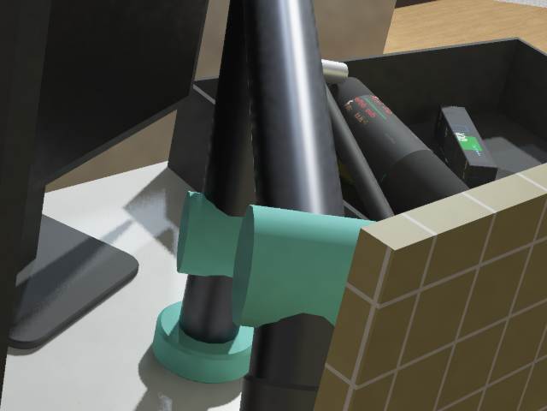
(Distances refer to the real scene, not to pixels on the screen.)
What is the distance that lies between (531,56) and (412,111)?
203 mm

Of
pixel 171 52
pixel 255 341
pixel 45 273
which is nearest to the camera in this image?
pixel 255 341

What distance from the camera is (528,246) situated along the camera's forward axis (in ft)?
2.221

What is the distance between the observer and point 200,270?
1.327 m

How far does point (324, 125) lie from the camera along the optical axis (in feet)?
3.367

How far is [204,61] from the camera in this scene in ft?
6.782

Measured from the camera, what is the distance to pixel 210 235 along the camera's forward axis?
1309mm

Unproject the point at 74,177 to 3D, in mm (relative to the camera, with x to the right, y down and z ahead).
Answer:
(-282, -39, 1989)

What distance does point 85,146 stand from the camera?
1476 millimetres

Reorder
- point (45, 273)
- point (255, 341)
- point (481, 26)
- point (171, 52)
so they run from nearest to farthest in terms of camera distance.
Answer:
point (255, 341), point (45, 273), point (171, 52), point (481, 26)

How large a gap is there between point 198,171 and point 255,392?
0.823 m

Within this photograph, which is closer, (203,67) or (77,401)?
(77,401)

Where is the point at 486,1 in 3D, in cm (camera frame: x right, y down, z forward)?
(69.6, -66.5, 457.5)

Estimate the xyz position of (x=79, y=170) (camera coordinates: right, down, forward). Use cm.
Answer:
(-27.5, -4.9, 198.9)

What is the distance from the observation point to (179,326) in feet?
4.559

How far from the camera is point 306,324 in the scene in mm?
890

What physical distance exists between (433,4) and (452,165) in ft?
8.699

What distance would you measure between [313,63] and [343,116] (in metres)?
0.632

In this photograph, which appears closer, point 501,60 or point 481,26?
point 501,60

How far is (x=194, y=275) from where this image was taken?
1.352 meters

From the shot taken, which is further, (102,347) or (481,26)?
(481,26)

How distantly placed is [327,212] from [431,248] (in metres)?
0.323

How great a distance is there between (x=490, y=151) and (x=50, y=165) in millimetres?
766
